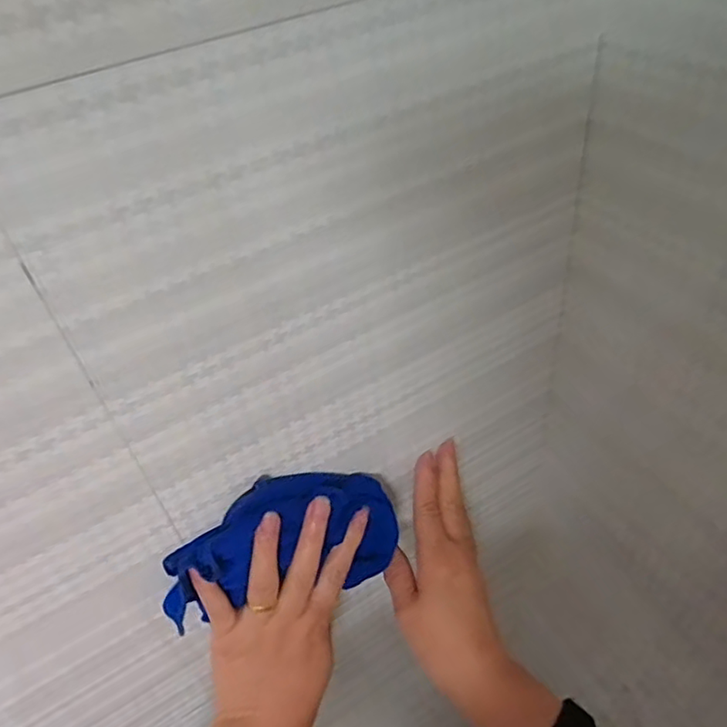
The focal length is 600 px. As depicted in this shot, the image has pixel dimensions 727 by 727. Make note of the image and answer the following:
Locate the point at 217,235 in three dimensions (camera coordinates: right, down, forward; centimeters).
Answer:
(-6.3, -5.5, 26.0)

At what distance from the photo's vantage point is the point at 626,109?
0.320 metres

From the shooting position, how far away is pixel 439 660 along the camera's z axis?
37.3cm

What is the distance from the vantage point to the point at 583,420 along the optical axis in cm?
46.8

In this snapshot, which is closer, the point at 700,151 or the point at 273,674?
the point at 700,151

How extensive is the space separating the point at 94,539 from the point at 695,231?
1.967 feet

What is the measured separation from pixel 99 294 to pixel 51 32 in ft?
0.311

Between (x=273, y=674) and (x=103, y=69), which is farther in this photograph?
(x=273, y=674)

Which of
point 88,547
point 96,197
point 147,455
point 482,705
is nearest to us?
point 96,197

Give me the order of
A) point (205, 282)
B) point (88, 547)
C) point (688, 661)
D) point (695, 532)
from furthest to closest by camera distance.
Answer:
point (88, 547) > point (688, 661) > point (695, 532) > point (205, 282)

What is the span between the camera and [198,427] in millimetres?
312

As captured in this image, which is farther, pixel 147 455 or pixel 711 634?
pixel 711 634

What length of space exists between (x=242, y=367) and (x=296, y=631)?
0.185 meters

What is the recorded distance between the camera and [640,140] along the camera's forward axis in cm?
32.0

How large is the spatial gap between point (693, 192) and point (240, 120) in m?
0.226

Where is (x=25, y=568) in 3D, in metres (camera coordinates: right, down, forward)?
(-0.340, 0.206, 0.606)

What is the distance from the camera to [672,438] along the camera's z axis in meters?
0.390

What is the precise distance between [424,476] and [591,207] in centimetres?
20.9

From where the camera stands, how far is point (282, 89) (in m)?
0.242

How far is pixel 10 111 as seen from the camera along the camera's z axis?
0.650 ft

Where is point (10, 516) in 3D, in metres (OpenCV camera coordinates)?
(-0.330, 0.143, 0.563)

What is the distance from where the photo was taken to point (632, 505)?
0.461 metres

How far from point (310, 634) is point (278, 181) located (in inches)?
11.11
